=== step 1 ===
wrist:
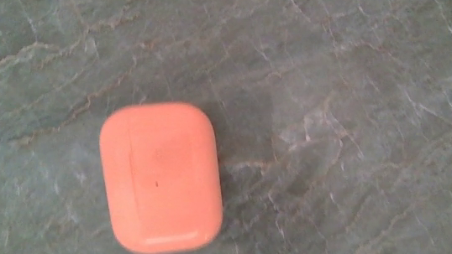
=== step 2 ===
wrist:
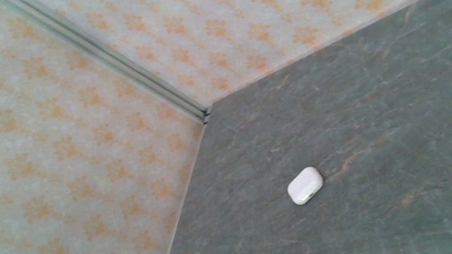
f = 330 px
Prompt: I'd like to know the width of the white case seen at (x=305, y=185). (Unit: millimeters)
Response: 41

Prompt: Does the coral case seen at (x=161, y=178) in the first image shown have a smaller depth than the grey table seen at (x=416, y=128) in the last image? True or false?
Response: true

